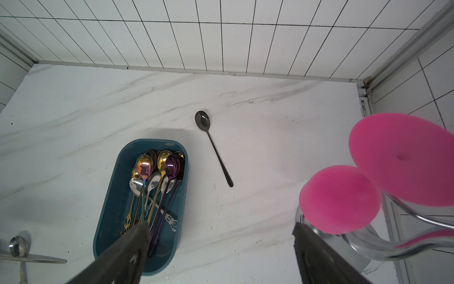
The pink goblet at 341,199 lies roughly 170 mm from the fingertips.
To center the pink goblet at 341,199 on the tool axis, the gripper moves 142 mm to the right and 52 mm down.
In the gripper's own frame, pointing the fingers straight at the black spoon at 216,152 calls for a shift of 14 mm to the left and 122 mm down.
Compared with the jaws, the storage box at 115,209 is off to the left.
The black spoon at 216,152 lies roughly 324 mm from the fingertips.
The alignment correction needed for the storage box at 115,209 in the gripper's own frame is 234 mm to the left and 192 mm down.
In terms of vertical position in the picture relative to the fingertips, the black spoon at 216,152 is further up.
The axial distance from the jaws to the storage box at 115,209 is 188 mm.
